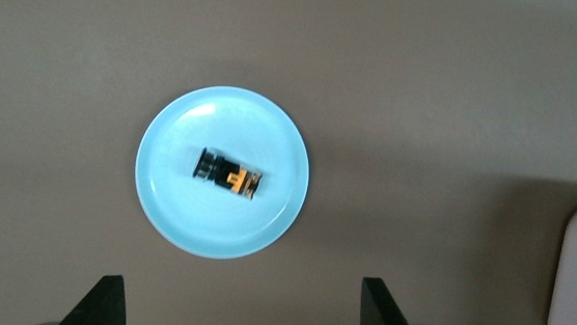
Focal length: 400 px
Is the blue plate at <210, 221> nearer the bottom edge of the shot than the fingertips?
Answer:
No.
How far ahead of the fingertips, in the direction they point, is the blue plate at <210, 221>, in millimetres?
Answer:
284 mm ahead.
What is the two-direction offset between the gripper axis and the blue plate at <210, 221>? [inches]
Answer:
Shift 2.2 in to the left and 1.8 in down.
